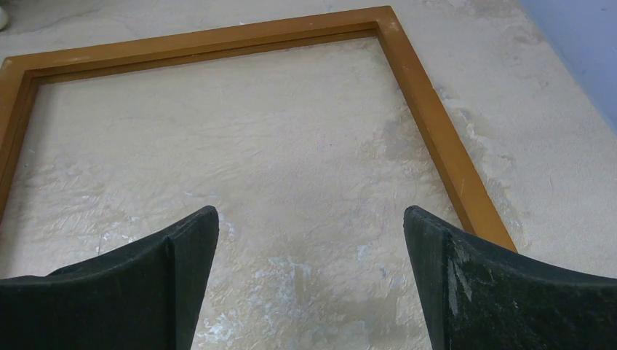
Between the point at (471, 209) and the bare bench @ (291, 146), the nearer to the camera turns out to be the point at (471, 209).
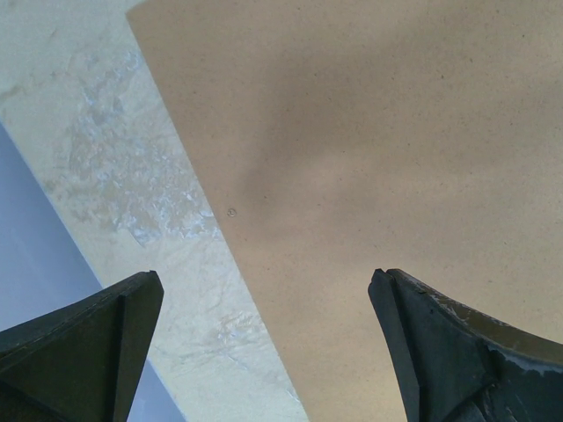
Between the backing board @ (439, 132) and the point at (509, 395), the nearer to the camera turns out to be the point at (509, 395).
